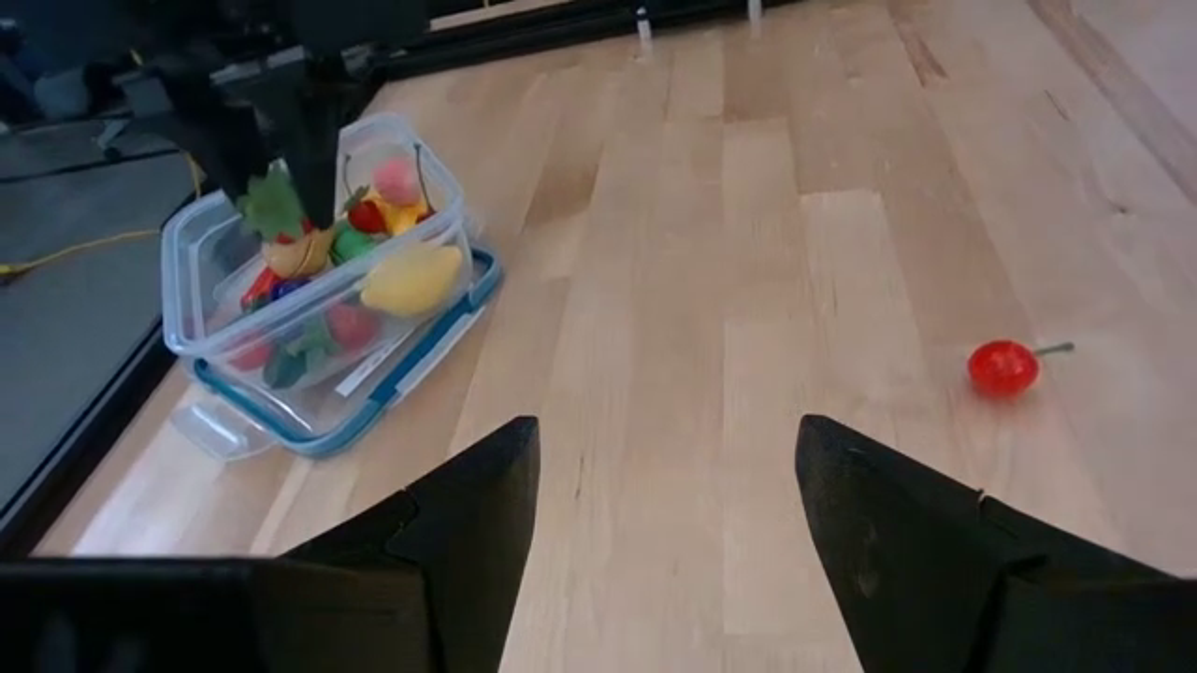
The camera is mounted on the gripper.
<question>Going sideways from the left border of the picture to the yellow lemon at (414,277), would the path cross the small toy cherry at (1003,363)'s horizontal position?</question>
<answer>no</answer>
<question>If the arm slides the small toy cherry at (1003,363) to the right in the image, does that move it away from or toward the yellow lemon?</question>
<answer>away from</answer>
